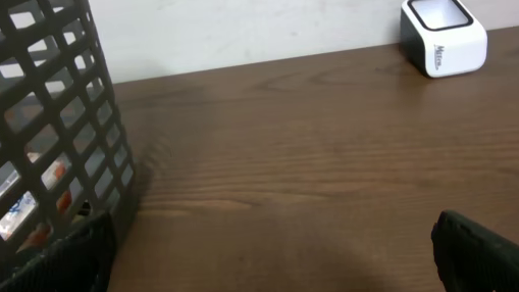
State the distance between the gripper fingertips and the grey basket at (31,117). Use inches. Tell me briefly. Measured at the fingertips, my distance to the grey basket at (31,117) is 7.1 in.
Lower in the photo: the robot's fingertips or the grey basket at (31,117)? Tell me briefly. In the photo, the robot's fingertips appear lower than the grey basket at (31,117).
